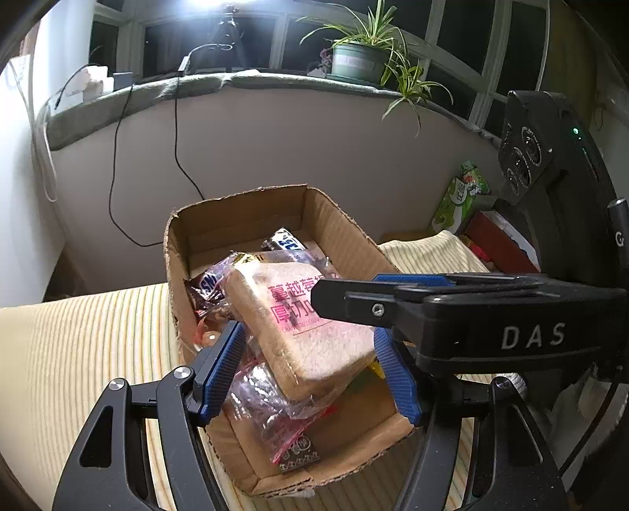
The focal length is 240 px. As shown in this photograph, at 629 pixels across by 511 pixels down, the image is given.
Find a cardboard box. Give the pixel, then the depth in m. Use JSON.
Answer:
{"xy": [338, 224], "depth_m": 0.254}

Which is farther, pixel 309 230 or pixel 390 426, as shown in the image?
pixel 309 230

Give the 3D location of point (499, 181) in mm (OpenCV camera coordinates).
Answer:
(841, -354, 782)

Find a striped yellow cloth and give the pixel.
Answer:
[78, 345]

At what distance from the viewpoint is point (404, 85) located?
12.97 inches

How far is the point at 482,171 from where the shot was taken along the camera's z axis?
2.328 ft

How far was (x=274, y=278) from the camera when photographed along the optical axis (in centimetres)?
16.7

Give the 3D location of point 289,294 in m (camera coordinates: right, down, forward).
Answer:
(-0.014, 0.023, 0.161)

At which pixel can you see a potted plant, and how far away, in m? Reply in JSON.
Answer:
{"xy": [365, 58], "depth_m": 0.398}

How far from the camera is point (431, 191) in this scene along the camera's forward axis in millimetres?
712

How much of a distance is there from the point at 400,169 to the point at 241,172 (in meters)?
0.42

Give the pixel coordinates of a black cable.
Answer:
(176, 149)

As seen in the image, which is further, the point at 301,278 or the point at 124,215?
the point at 124,215

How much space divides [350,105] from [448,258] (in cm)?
37.6

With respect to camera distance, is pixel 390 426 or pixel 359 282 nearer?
pixel 359 282

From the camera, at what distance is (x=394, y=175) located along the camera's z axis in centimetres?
62.2

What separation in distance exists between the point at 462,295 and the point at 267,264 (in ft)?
0.46

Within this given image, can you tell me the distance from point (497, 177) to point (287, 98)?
927 millimetres

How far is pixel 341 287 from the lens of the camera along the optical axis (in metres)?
0.10

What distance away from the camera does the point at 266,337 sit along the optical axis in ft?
0.46

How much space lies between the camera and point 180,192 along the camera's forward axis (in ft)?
1.48
